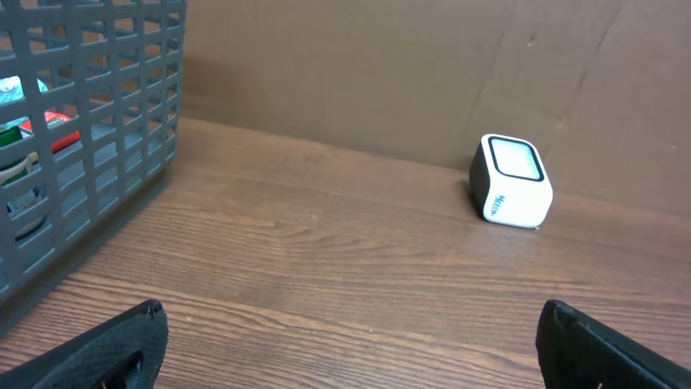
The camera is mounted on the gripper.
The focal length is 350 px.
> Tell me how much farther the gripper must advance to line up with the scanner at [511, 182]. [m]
roughly 0.357 metres
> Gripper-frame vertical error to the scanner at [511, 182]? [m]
0.117 metres down
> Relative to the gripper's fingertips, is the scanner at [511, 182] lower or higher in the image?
higher
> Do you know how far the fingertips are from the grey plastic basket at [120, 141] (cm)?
roughly 28.0 centimetres
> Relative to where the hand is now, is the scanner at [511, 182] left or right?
right
